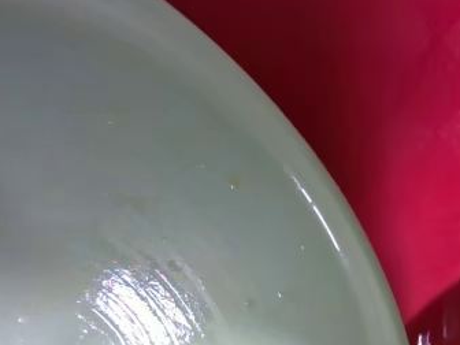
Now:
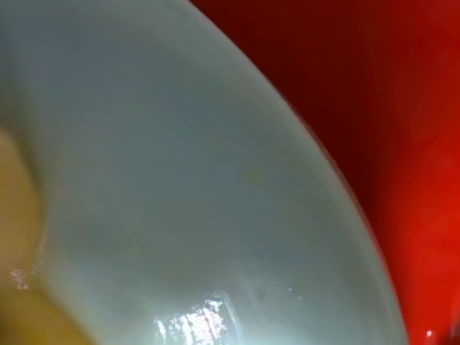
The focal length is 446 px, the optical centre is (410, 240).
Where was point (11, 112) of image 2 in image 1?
out of view
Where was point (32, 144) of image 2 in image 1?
out of view
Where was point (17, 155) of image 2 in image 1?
out of view
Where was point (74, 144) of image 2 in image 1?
out of view
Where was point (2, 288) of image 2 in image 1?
out of view
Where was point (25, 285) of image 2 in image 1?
out of view
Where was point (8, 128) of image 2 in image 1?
out of view
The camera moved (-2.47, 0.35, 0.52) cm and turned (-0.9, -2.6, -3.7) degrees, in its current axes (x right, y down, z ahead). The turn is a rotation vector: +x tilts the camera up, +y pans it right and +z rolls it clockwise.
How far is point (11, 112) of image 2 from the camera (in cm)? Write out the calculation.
Same point in image 1: out of view, so can't triangulate
Estimated depth: about 9.5 cm
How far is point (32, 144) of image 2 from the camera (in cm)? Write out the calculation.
Same point in image 1: out of view, so can't triangulate
Estimated depth: about 9.7 cm
